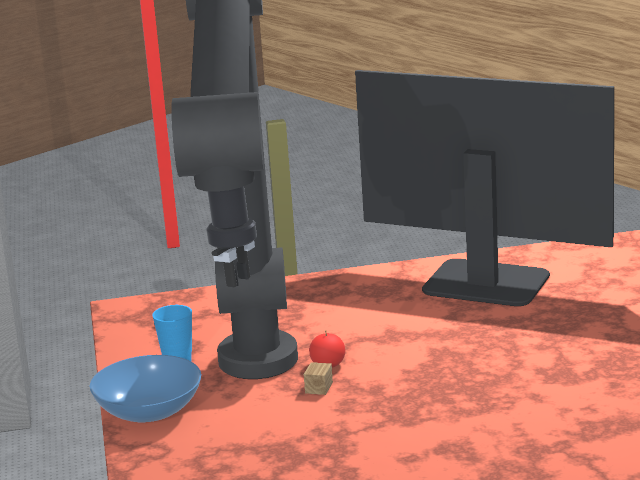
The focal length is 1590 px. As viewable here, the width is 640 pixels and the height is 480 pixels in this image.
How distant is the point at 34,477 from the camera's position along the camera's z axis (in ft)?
13.659

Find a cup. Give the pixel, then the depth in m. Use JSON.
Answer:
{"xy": [174, 330], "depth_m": 2.819}

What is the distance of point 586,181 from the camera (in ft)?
9.648

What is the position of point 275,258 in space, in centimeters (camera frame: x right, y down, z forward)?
(-7.8, 3.2, 276.5)

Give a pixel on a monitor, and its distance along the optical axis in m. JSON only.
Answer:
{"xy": [487, 170], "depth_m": 2.987}

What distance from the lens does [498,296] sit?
3033 mm

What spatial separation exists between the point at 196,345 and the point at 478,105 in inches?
27.21

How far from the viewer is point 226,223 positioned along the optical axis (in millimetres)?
2234

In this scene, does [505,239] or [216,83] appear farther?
[505,239]

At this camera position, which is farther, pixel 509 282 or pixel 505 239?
pixel 505 239

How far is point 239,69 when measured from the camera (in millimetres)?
2296

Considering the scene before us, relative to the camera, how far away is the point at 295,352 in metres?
2.836

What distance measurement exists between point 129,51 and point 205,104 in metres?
4.686

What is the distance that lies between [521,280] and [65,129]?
389.6 centimetres

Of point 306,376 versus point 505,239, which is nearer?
point 306,376

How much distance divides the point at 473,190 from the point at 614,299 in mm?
338

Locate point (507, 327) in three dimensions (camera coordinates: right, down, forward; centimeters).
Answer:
(34.6, 16.1, 292.9)

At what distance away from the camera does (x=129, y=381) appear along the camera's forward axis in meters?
2.773

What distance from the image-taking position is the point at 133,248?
5584 millimetres
